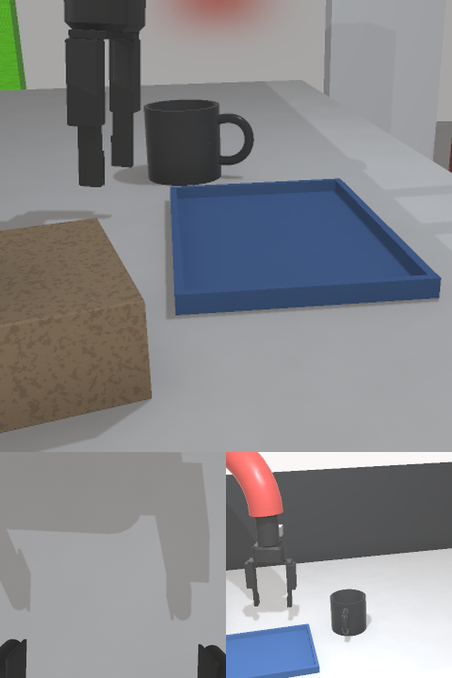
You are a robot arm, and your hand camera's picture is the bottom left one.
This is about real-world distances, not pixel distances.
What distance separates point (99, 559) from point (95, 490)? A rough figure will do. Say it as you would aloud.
four centimetres
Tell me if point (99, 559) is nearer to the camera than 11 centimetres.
no
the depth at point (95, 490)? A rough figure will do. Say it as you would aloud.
twenty centimetres
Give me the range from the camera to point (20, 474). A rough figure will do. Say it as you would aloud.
twenty centimetres
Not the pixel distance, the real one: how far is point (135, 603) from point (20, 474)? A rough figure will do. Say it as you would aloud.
nine centimetres
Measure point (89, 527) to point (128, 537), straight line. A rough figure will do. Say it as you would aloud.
two centimetres
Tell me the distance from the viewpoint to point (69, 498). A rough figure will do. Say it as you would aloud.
twenty centimetres
